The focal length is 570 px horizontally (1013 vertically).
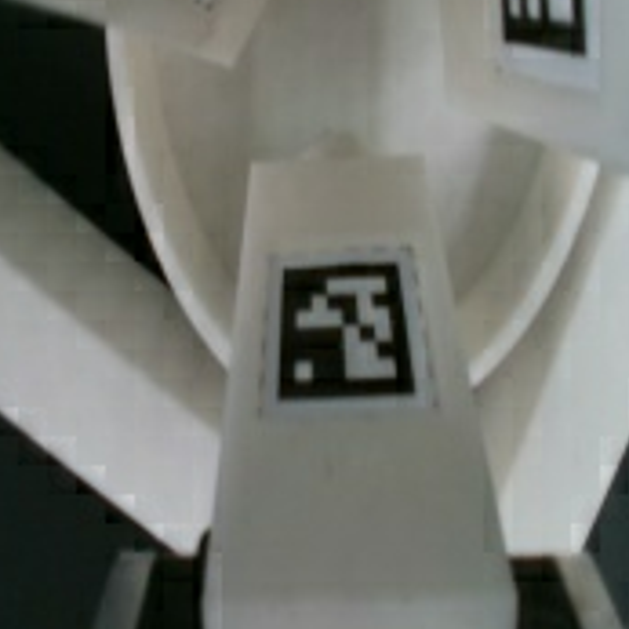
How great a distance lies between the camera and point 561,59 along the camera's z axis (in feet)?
0.253

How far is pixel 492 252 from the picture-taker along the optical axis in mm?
136

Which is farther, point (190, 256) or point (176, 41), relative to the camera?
point (190, 256)

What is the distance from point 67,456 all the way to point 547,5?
11.2 centimetres

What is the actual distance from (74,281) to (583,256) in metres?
0.113

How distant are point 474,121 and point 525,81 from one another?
0.053 meters

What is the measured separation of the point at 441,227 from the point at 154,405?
2.84 inches

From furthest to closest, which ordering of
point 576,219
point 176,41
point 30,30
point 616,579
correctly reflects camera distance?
1. point 616,579
2. point 30,30
3. point 576,219
4. point 176,41

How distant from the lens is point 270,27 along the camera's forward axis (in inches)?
5.32

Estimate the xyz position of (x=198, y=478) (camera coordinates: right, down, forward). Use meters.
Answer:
(-0.027, 0.021, 0.134)

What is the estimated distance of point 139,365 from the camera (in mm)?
130

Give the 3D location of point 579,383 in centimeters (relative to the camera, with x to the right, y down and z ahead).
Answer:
(5.7, 0.8, 12.4)

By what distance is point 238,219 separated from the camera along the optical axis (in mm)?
138

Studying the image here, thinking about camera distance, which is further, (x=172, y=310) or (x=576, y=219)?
(x=172, y=310)

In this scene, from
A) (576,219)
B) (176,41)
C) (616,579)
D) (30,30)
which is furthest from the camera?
(616,579)

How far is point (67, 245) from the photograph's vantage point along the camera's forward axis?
0.460 feet

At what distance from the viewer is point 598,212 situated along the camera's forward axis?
0.392ft

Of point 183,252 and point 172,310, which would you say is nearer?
point 183,252

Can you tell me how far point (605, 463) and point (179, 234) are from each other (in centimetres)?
9.7

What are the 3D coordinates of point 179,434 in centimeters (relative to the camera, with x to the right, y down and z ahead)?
(-3.1, 1.5, 13.2)

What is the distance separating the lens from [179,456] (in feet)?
0.435

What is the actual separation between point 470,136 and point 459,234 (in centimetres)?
1.4

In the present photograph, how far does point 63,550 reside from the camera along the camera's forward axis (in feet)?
0.565
